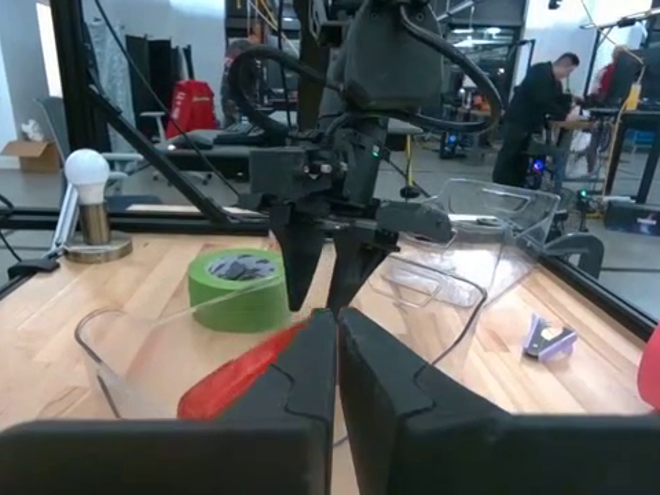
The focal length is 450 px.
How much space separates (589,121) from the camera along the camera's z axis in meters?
4.25

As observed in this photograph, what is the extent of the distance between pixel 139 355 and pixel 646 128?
15.305ft

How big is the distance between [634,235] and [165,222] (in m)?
4.20

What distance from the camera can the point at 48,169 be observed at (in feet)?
15.78

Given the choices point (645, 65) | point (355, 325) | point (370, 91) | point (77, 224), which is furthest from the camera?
point (645, 65)

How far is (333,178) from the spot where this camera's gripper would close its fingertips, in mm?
217

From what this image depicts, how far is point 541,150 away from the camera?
14.747 ft

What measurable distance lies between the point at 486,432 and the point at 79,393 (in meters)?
0.40

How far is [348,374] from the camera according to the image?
8.9 centimetres

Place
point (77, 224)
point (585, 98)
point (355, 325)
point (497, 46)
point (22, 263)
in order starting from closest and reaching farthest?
point (355, 325) → point (22, 263) → point (77, 224) → point (585, 98) → point (497, 46)

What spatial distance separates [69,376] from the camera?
1.226 feet

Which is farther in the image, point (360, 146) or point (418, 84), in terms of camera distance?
point (360, 146)

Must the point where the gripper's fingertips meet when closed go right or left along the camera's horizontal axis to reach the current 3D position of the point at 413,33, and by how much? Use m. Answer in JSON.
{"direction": "right", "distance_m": 0.047}

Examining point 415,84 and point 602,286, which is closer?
point 415,84

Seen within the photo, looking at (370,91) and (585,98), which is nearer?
(370,91)

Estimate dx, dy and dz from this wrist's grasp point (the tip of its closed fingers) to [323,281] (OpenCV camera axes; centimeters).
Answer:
(-1.1, 2.6, 49.5)

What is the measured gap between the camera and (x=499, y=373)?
0.43 metres

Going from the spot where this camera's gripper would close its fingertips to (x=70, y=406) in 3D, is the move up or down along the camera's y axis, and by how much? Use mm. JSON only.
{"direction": "down", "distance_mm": 108}

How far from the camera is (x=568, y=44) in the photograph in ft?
16.19

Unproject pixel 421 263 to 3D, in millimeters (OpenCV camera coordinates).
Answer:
(121, 21, 611)

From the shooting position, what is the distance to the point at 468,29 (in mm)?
5161

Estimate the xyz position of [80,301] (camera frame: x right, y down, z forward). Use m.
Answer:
(-0.293, 0.064, 0.501)

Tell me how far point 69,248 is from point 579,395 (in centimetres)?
64.4

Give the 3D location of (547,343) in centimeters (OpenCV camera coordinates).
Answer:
(21.5, 9.5, 45.8)

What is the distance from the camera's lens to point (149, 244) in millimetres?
698

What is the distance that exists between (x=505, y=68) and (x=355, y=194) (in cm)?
556.3

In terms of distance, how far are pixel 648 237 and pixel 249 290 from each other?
4.33m
